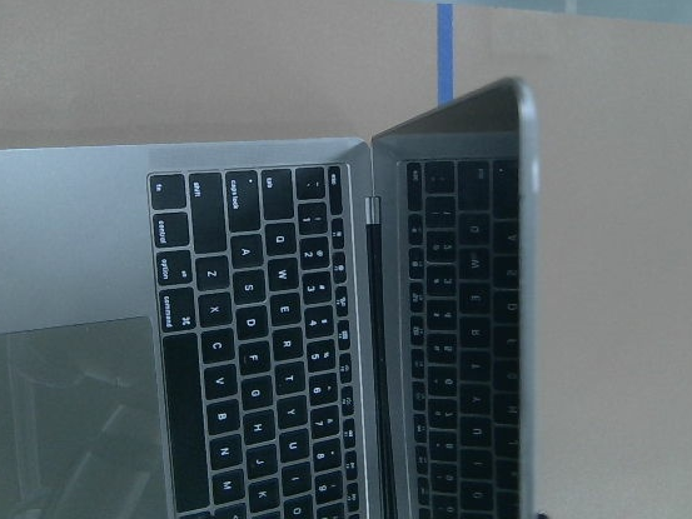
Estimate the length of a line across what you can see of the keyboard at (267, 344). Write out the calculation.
Real span ≈ 10.7 cm
Edge pixels: (163, 351), (352, 340)
Apparent span = √((352 − 163)² + (351 − 340)²) = 189 px
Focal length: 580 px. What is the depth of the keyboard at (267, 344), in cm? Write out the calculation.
Depth = focal length × real span ÷ apparent span = 580 × 10.7 ÷ 189 = 32.8 cm
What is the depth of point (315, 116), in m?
0.330
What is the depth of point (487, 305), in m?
0.331
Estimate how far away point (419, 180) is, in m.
0.337
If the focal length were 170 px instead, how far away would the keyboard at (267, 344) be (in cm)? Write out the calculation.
Depth = focal length × real span ÷ apparent span = 170 × 10.7 ÷ 189 = 9.6 cm
